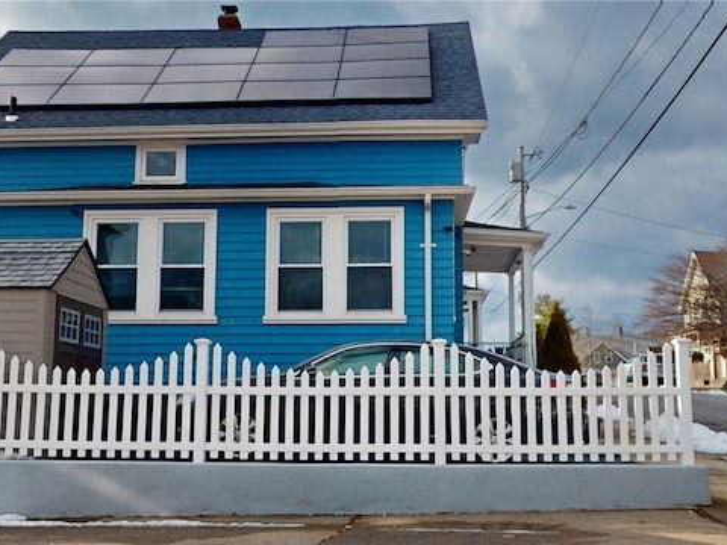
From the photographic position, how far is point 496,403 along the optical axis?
21.7 feet

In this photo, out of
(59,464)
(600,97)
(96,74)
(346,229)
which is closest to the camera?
(59,464)

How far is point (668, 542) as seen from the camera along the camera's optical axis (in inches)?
213

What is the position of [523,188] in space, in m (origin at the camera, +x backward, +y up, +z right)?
(-26.04, 2.78, 5.27)

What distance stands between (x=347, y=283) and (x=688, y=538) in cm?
665

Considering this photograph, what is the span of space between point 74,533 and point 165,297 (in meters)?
6.00

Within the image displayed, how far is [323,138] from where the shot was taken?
12386mm

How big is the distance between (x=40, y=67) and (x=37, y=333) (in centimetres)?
898

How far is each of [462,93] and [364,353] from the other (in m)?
5.93

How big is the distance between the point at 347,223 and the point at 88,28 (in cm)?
943

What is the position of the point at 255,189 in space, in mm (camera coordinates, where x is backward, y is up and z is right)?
(-11410, 1197, -1571)

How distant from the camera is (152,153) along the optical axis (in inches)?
500

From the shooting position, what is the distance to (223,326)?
11.5 meters

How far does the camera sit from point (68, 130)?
12262mm

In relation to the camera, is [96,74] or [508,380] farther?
[96,74]

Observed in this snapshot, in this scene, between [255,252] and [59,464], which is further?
[255,252]

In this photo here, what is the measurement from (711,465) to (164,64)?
11314 mm

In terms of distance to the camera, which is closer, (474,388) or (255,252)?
(474,388)

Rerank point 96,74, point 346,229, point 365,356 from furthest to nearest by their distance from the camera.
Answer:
1. point 96,74
2. point 346,229
3. point 365,356

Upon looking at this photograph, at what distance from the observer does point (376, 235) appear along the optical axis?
37.8 ft

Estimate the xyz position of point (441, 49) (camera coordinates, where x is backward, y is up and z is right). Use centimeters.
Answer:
(-1536, 435, 152)

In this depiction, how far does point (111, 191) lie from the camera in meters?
11.6

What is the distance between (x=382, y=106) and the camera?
1262cm
